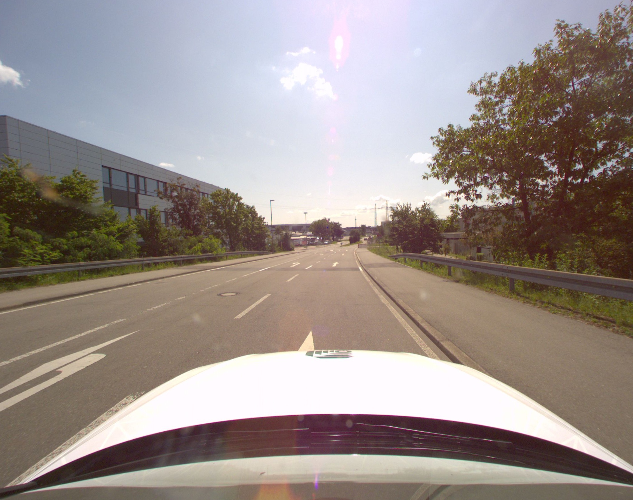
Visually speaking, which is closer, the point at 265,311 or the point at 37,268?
the point at 265,311

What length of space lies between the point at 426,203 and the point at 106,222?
34.3 meters

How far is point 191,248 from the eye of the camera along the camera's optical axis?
22299mm

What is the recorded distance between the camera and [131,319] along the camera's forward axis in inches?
238

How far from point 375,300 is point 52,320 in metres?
7.25

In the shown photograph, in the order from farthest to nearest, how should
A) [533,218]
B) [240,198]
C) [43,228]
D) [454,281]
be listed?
1. [240,198]
2. [43,228]
3. [533,218]
4. [454,281]

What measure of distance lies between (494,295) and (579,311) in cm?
195

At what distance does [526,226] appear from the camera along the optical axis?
11346 mm

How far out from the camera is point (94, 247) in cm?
1413

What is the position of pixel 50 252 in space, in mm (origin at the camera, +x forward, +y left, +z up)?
(11973, 10944, -87)

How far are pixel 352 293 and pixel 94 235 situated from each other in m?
15.0

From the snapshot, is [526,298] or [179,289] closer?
[526,298]

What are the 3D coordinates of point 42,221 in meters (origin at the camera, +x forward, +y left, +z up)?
(13.73, 12.91, 1.33)

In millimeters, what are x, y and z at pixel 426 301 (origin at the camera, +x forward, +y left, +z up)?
(6668, -2646, -1209)

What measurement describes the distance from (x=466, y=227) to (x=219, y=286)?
1051 centimetres

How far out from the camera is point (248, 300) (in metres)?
7.87

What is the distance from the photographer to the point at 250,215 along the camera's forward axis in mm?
41726

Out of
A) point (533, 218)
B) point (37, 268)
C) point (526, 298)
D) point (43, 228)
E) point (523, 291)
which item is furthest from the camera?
point (43, 228)

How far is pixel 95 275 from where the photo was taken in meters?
13.7

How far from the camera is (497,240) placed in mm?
13181

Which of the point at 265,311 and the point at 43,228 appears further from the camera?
the point at 43,228

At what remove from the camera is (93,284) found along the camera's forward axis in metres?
11.1

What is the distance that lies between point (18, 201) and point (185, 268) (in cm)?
816
